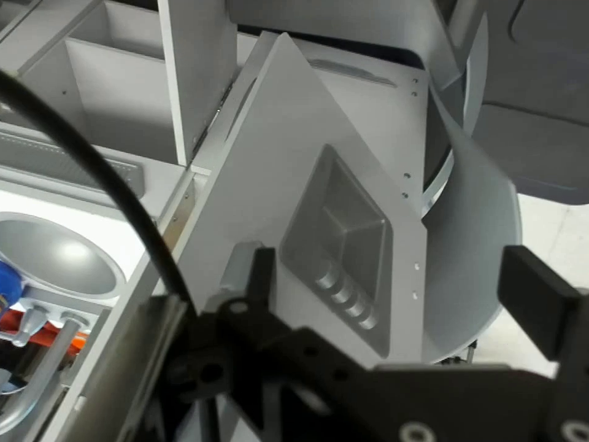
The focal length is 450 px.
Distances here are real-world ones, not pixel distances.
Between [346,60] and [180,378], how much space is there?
606 millimetres

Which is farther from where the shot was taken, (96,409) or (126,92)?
(126,92)

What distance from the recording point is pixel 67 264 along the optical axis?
55.1 centimetres

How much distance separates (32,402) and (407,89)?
621mm

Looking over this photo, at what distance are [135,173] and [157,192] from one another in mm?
34

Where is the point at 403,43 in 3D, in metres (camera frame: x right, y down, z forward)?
(0.117, -0.190, 0.478)

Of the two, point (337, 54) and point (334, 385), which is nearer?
point (334, 385)

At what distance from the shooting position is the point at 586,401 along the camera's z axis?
0.07 metres

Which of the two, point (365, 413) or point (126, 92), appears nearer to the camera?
point (365, 413)

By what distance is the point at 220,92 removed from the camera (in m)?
0.54

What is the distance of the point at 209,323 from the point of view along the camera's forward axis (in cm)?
11.4

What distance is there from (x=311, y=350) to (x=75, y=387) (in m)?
0.32

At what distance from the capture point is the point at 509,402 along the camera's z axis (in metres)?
0.09

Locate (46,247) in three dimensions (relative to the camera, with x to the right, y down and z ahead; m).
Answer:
(-0.288, 0.030, 0.536)

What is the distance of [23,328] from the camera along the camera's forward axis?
1.910 feet

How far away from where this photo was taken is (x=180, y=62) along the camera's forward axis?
412 mm

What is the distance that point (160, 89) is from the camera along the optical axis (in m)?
0.64

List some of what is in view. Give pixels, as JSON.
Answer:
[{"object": "grey door handle", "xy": [237, 264]}]
